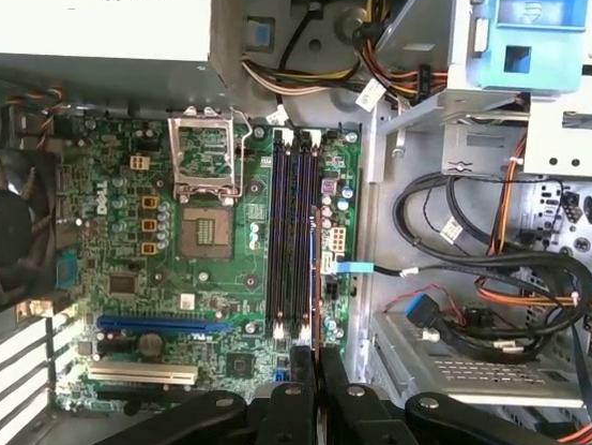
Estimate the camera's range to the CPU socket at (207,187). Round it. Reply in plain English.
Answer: The CPU socket at (207,187) has a depth from the camera of 33 centimeters.
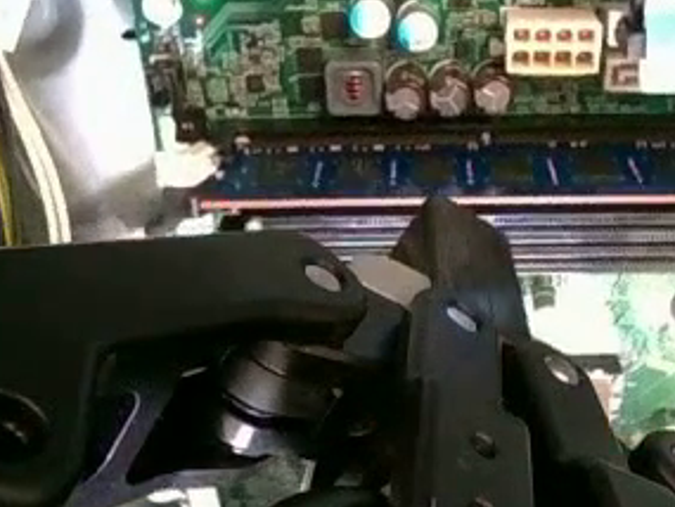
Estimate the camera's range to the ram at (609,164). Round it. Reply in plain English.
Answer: The ram at (609,164) has a depth from the camera of 18 centimeters.
